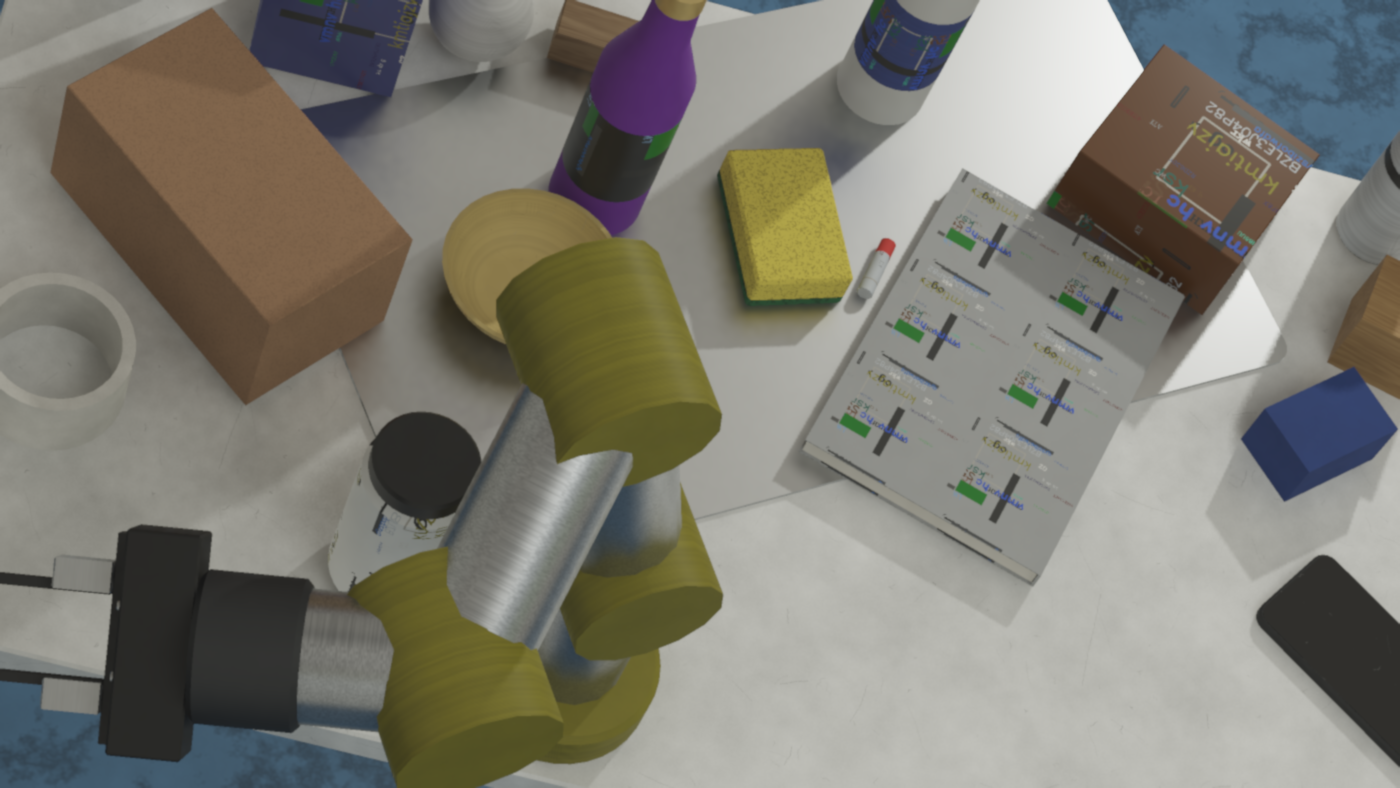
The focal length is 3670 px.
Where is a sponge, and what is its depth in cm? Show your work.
Position in the image: (784, 226)
Endpoints: (767, 149), (801, 303)
Size in pixels = √((801 − 767)² + (303 − 149)²) = 158 px
Physical size ≈ 10.4 cm
Depth = focal length × physical size / size in pixels = 3670 × 10.4 / 158 = 241.6 cm
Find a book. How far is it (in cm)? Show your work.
Position in the image: (994, 377)
Endpoints: (880, 309), (1109, 441)
Size in pixels = √((1109 − 880)² + (441 − 309)²) = 264 px
Physical size ≈ 16.5 cm
Depth = focal length × physical size / size in pixels = 3670 × 16.5 / 264 = 229.4 cm
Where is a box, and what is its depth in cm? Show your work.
Position in the image: (1182, 178)
Endpoints: (1123, 258), (1239, 98)
Size in pixels = √((1239 − 1123)² + (258 − 98)²) = 198 px
Physical size ≈ 13.0 cm
Depth = focal length × physical size / size in pixels = 3670 × 13.0 / 198 = 241.0 cm
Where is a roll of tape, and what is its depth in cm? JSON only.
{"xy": [90, 322], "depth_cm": 214.4}
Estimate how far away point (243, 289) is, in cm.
208.9
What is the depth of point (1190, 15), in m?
3.394
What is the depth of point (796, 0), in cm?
328.5
